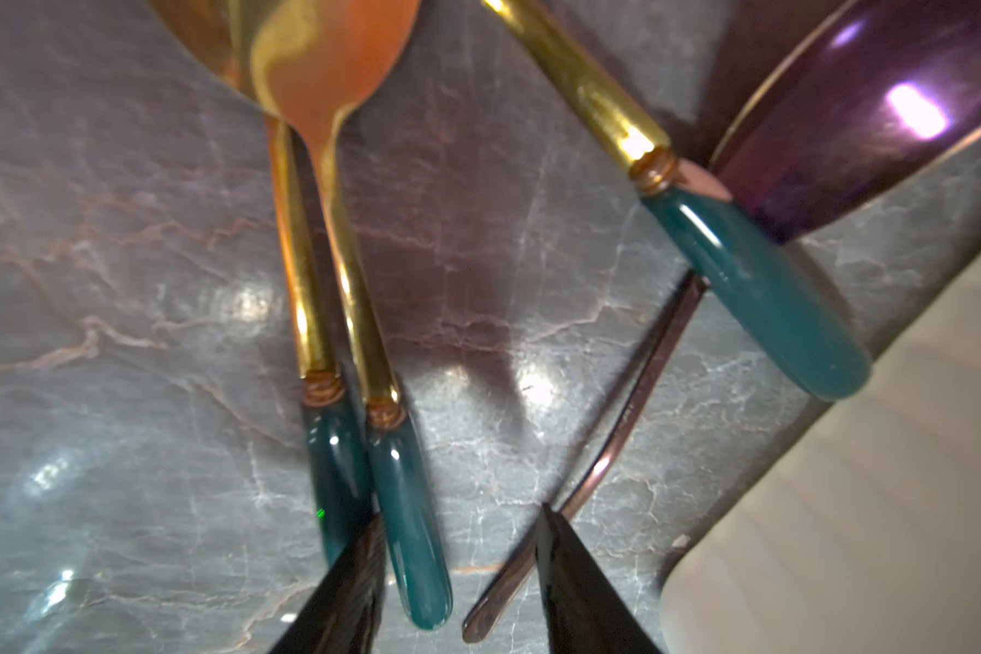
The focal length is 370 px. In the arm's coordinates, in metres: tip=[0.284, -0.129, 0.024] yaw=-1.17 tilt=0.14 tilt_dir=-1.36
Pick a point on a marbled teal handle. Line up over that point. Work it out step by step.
Marbled teal handle: pixel (767, 291)
Spot straight below the gripper: (457, 485)
Gap right in the image ≈ 0.060 m
Gap up in the image ≈ 0.060 m
Image right, in the arm's axes = (cos(yaw), sin(yaw)) = (cos(-1.17), sin(-1.17)) = (0.390, -0.921)
Image up, in the arm's axes = (-sin(yaw), cos(yaw)) = (0.921, 0.390)
Move = gap right × image right + gap up × image up = 0.060 × (0.390, -0.921) + 0.060 × (0.921, 0.390) = (0.079, -0.032) m
Goal = tip + move = (0.284, -0.129) + (0.079, -0.032) = (0.363, -0.161) m
Distance to move = √(0.079² + (-0.032)²) = 0.085 m
Lined up already (within 0.02 m)? 0.085 ≥ 0.02, so no
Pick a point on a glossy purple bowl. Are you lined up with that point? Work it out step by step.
Glossy purple bowl: pixel (876, 98)
Spot straight below the gripper: (457, 485)
Gap right in the image ≈ 0.058 m
Gap up in the image ≈ 0.091 m
Image right, in the arm's axes = (cos(yaw), sin(yaw)) = (cos(-1.17), sin(-1.17)) = (0.390, -0.921)
Image up, in the arm's axes = (-sin(yaw), cos(yaw)) = (0.921, 0.390)
Move = gap right × image right + gap up × image up = 0.058 × (0.390, -0.921) + 0.091 × (0.921, 0.390) = (0.106, -0.018) m
Goal = tip + move = (0.284, -0.129) + (0.106, -0.018) = (0.390, -0.147) m
Distance to move = √(0.106² + (-0.018)²) = 0.108 m
Lined up (within 0.02 m)? 0.108 ≥ 0.02, so no
